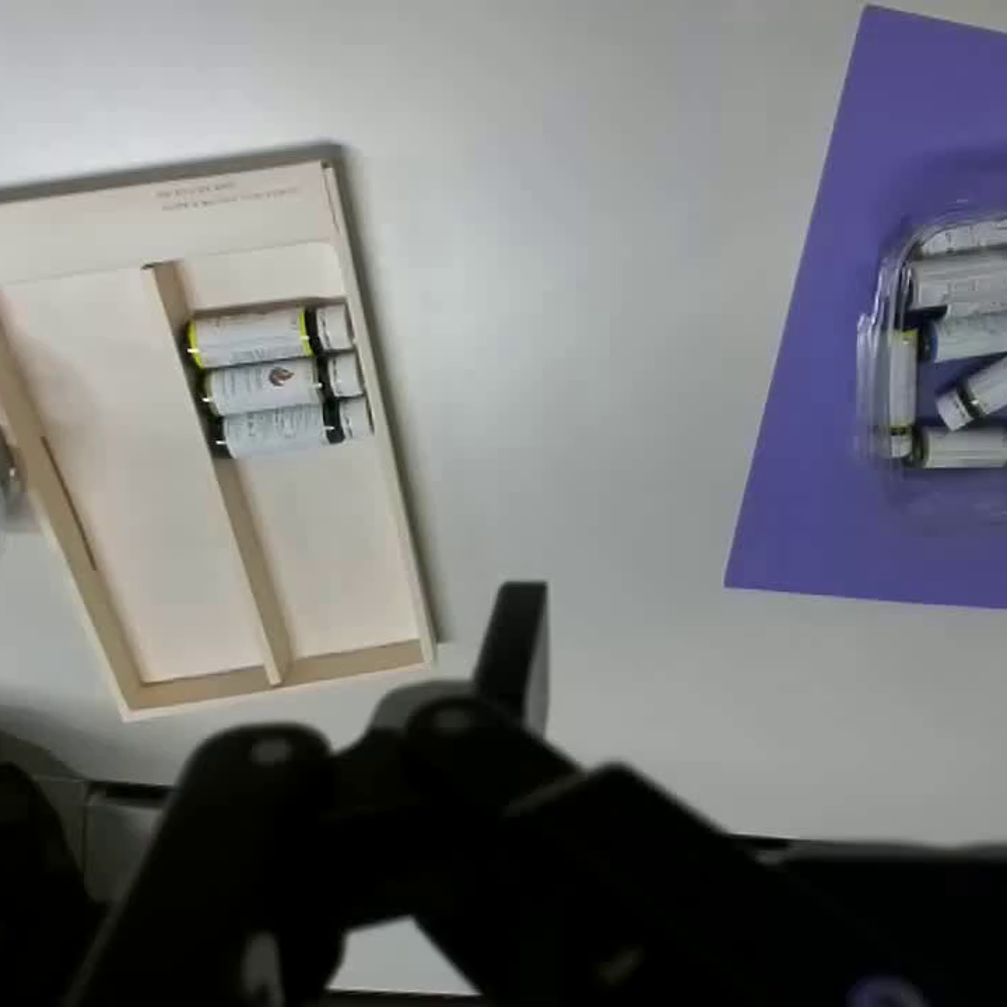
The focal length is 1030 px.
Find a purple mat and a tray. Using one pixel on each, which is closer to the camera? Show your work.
Purple mat: pixel (800, 477), depth ≈ 60.3 cm
Tray: pixel (116, 448), depth ≈ 54.0 cm
Compare the depths: 54.0 < 60.3
Answer: tray
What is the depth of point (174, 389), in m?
0.530
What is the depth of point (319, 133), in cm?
49.1
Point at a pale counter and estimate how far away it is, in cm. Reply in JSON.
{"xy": [604, 351], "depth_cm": 55.6}
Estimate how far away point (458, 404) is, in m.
0.559
